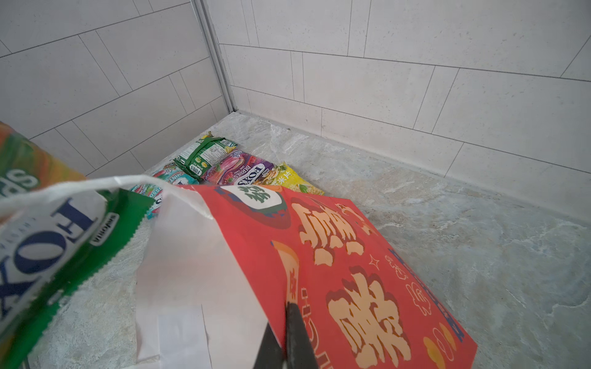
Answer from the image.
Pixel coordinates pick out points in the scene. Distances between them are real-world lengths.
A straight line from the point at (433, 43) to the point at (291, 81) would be 35 cm long.
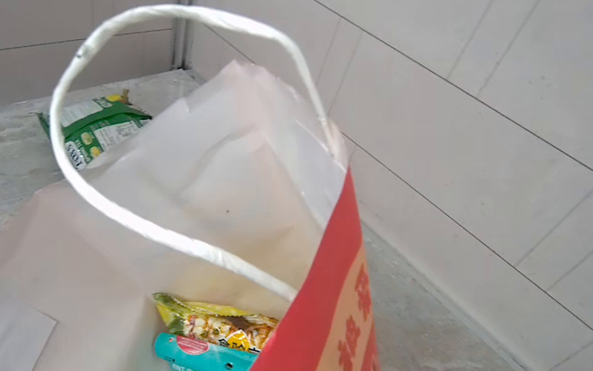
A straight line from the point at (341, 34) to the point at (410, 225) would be 25 cm long.
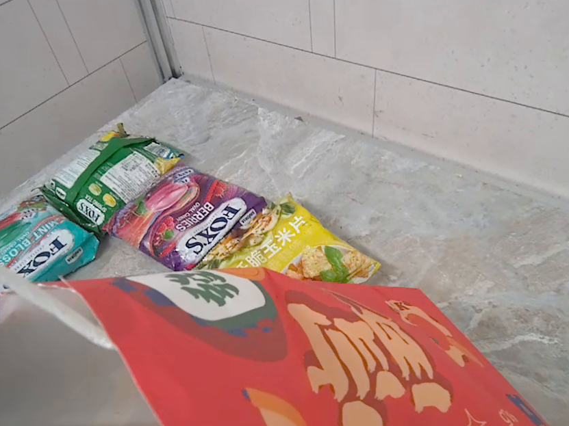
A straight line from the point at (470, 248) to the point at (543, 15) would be 21 cm long.
